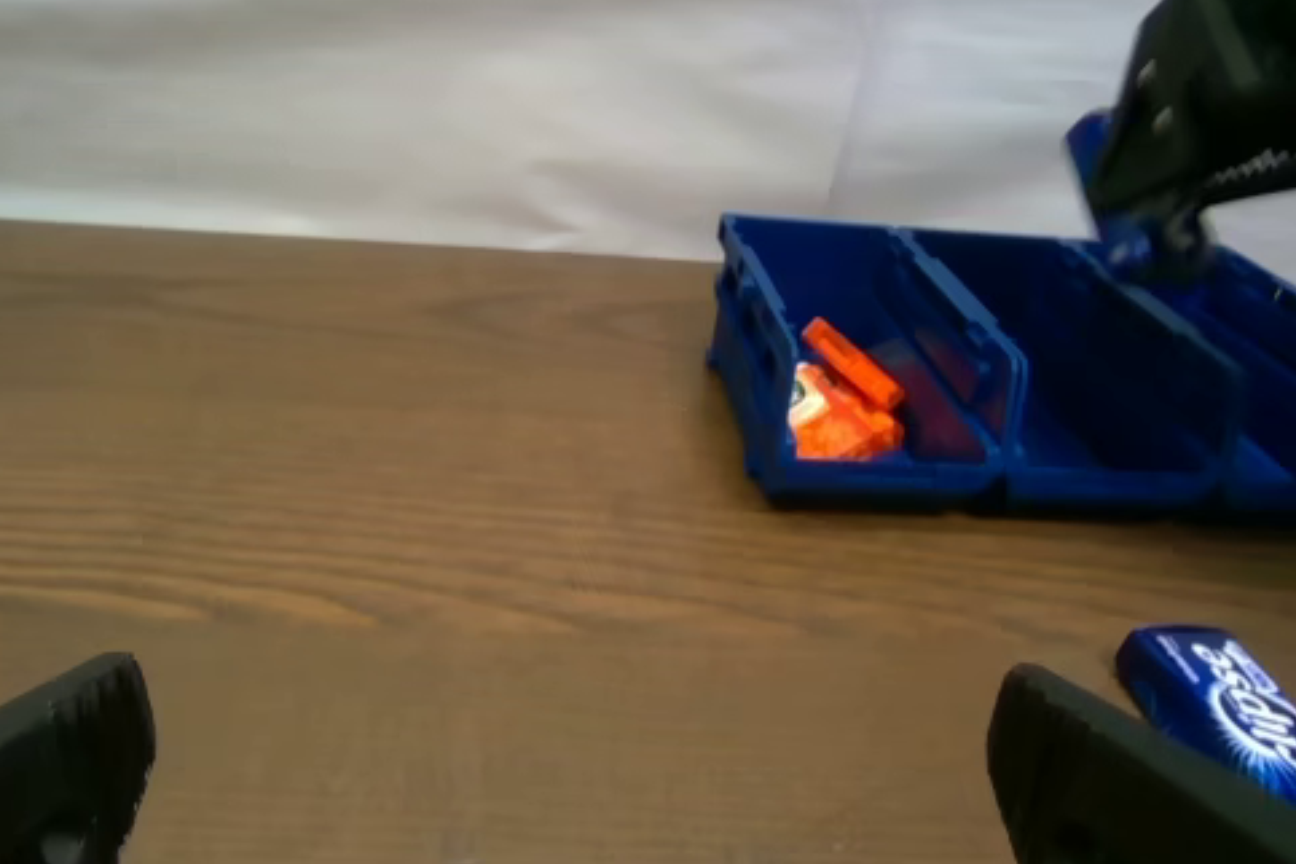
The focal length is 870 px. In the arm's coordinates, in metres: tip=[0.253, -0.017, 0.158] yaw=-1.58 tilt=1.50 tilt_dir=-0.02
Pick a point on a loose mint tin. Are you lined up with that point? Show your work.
Loose mint tin: at (1238, 712)
Going straight down, the gripper lands: below the picture
Gap right in the picture ≈ 0.226 m
Gap up in the picture ≈ 0.136 m
Picture right, in the arm's axes = (cos(yaw), sin(yaw)) = (cos(-1.58), sin(-1.58)) = (-0.009, -1.000)
Picture up, in the arm's axes = (-sin(yaw), cos(yaw)) = (1.000, -0.009)
Move = gap right × picture right + gap up × picture up = 0.226 × (-0.009, -1.000) + 0.136 × (1.000, -0.009) = (0.134, -0.227) m
Target = tip + move = (0.253, -0.017) + (0.134, -0.227) = (0.387, -0.244) m
Distance to move = √(0.134² + (-0.227)²) = 0.264 m
Lined up (within 0.02 m)? 0.264 ≥ 0.02, so no
